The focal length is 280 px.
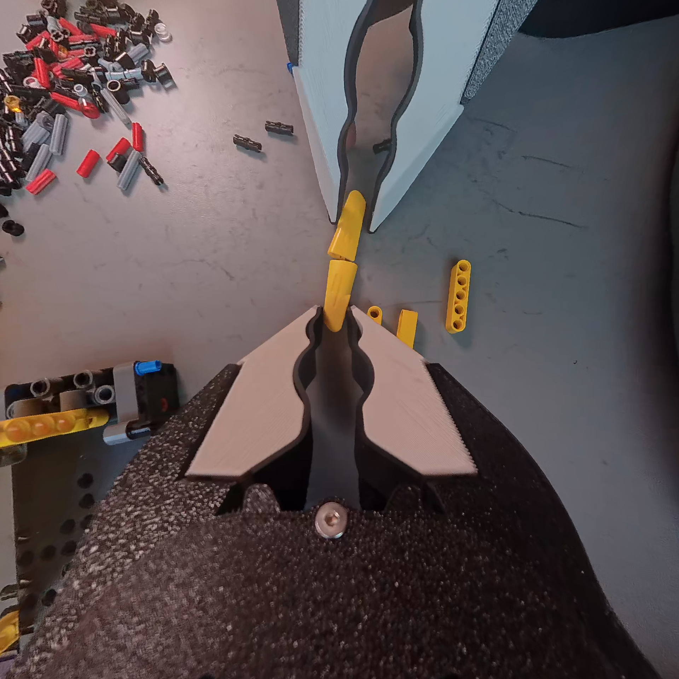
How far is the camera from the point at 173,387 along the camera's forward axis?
0.472ft

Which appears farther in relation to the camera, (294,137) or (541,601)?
(294,137)

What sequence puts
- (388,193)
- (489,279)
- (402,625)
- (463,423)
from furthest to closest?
(489,279), (388,193), (463,423), (402,625)

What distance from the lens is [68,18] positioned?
176mm

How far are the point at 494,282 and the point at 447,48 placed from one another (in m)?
0.105

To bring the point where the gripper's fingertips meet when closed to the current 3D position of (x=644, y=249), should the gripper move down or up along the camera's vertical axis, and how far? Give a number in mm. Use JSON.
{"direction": "up", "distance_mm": 38}

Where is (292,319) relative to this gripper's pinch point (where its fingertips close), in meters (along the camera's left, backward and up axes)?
(0.025, -0.002, -0.003)

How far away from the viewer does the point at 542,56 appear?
0.183 meters

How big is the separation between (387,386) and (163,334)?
0.126 m

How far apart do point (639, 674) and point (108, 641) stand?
0.241 feet

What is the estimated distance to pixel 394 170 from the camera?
0.130 metres

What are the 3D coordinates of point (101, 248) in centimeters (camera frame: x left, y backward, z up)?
(13.1, -15.6, 5.0)

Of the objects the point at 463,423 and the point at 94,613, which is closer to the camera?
the point at 94,613

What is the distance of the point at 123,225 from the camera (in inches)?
6.25

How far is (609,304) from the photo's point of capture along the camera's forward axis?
0.161 meters

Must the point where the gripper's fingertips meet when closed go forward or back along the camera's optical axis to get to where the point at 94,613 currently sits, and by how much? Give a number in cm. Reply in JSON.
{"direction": "back", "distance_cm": 11.0}

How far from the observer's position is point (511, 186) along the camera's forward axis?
0.170 m

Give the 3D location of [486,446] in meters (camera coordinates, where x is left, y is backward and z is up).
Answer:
(-0.036, -0.070, -0.026)

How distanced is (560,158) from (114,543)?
0.259 m

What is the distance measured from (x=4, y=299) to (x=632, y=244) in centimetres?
35.0

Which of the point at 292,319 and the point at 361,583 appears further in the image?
the point at 292,319

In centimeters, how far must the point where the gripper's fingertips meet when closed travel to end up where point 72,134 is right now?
18.7

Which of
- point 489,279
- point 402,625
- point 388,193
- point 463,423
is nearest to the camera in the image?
point 402,625

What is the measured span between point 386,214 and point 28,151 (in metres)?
0.202

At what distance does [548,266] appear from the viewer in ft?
0.536

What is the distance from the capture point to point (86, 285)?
0.502 feet

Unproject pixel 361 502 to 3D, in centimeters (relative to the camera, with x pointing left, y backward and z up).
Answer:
(-1.1, -14.2, -8.1)
